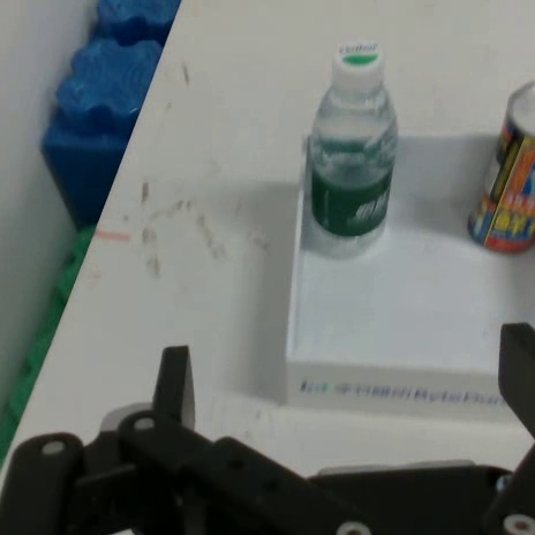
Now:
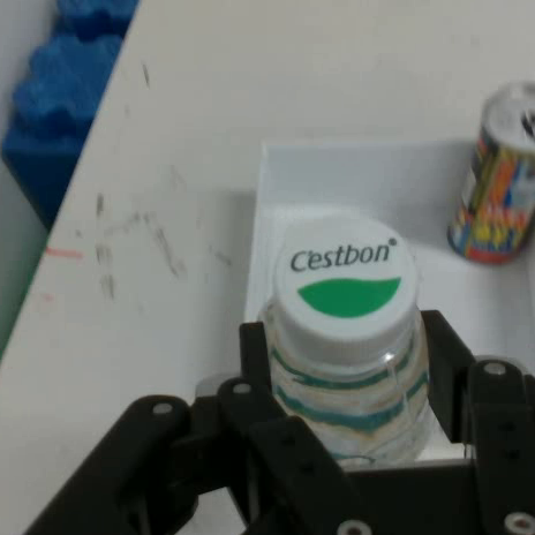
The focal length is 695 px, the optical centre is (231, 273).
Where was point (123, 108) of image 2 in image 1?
[165, 106]
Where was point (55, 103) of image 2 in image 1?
[97, 101]
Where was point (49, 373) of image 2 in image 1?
[100, 341]
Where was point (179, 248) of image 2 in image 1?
[219, 232]
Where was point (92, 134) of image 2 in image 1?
[136, 128]
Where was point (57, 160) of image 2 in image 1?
[96, 155]
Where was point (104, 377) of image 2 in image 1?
[152, 346]
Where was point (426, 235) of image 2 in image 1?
[448, 225]
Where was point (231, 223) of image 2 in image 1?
[267, 210]
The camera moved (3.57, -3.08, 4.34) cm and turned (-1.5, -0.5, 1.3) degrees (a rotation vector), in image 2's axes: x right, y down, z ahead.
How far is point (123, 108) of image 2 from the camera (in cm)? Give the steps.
Match in image 1: (165, 106)
Lens distortion: small
With the camera's turn undone = (165, 106) rotated by (1.5, 0.5, -1.3) degrees = (167, 88)
Shift in x = 167 - 123 = 44 px
Pixels from centre = 167 - 231 = -64 px
Depth = (focal length × move right - pixels from centre × move ahead) / shift = (695 × 3.57 - (-64) × 4.34) / 44 = (2481.15 - (-277.76)) / 44 = 2758.91 / 44 = 62.7 cm
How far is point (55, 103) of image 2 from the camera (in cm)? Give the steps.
Match in image 1: (97, 101)
Lens distortion: small
With the camera's turn undone = (97, 101) rotated by (1.5, 0.5, -1.3) degrees = (98, 85)
Shift in x = 98 - 55 = 43 px
Pixels from centre = 98 - 231 = -133 px
Depth = (focal length × move right - pixels from centre × move ahead) / shift = (695 × 3.57 - (-133) × 4.34) / 43 = (2481.15 - (-577.22)) / 43 = 3058.37 / 43 = 71.1 cm
